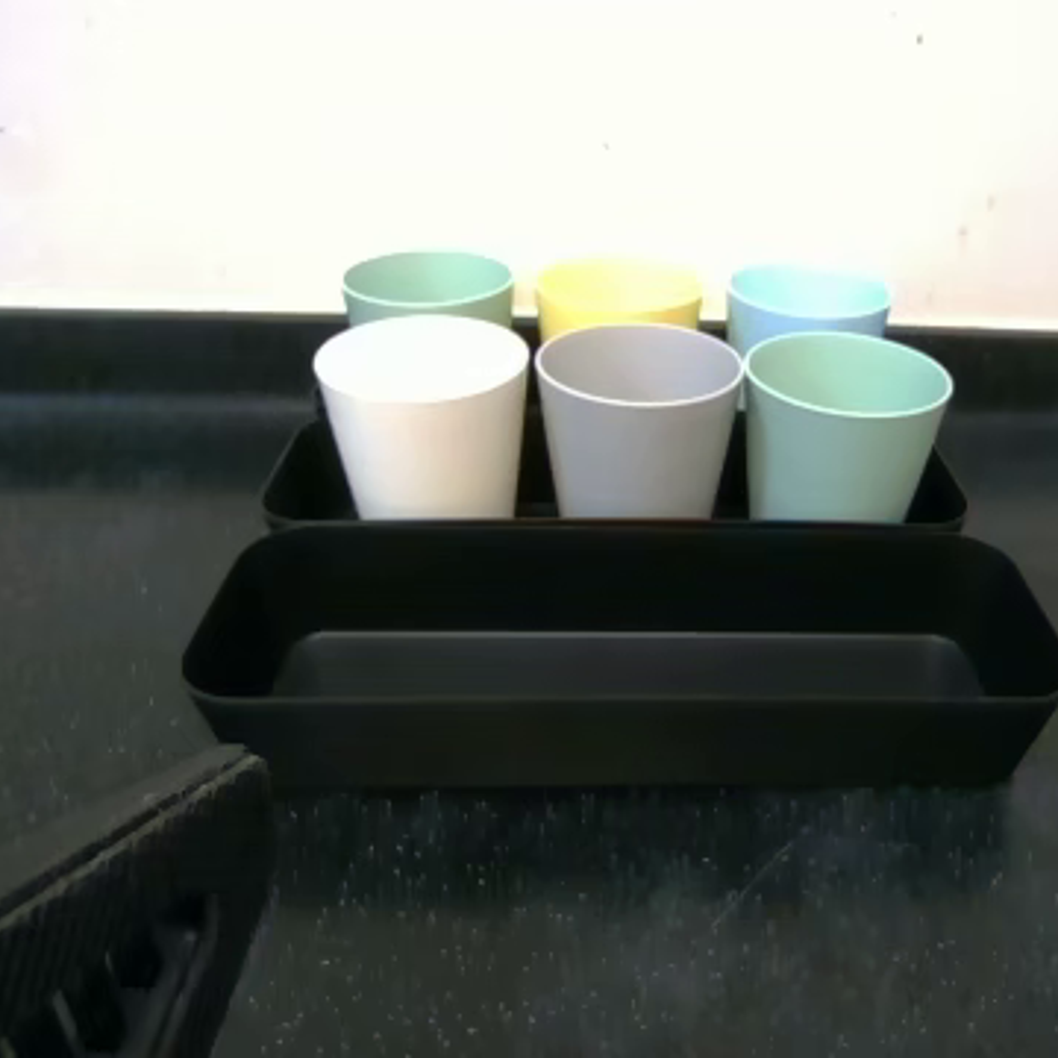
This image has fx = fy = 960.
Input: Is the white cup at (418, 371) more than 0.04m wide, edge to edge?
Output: yes
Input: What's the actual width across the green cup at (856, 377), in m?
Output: 0.065m
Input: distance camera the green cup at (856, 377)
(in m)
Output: 0.373m
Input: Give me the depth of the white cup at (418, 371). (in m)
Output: 0.365m
